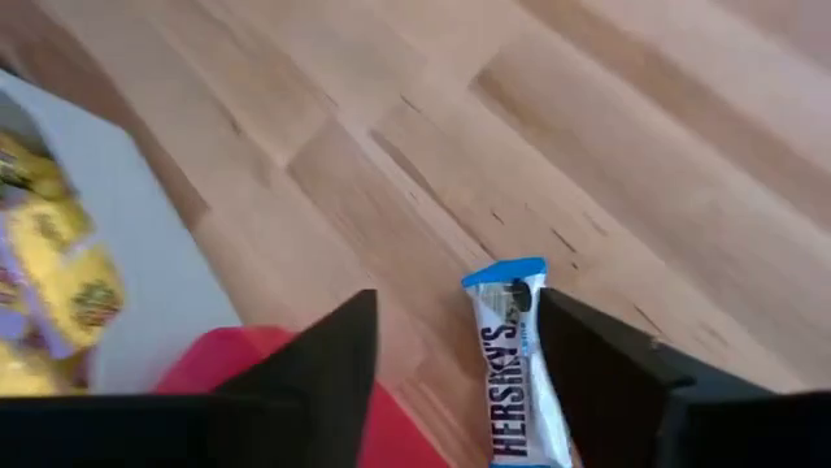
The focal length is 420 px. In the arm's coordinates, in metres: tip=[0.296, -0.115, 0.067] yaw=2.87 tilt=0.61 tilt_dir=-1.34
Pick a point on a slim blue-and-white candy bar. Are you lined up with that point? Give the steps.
Slim blue-and-white candy bar: at (509, 378)
Going straight down, the gripper lands at: (498, 304)
Offset right in the image ≈ 0.004 m
Offset up in the image ≈ -0.028 m
Image right, in the arm's axes = (cos(yaw), sin(yaw)) = (cos(2.87), sin(2.87)) = (-0.963, 0.268)
Image up, in the arm's axes = (-sin(yaw), cos(yaw)) = (-0.268, -0.963)
Move = offset right × image right + offset up × image up = 0.004 × (-0.963, 0.268) + (-0.028) × (-0.268, -0.963) = (0.004, 0.028) m
Target = tip + move = (0.296, -0.115) + (0.004, 0.028) = (0.300, -0.087) m
Distance to move = √(0.004² + 0.028²) = 0.028 m
Lined up (within 0.02 m)? 0.028 ≥ 0.02, so no
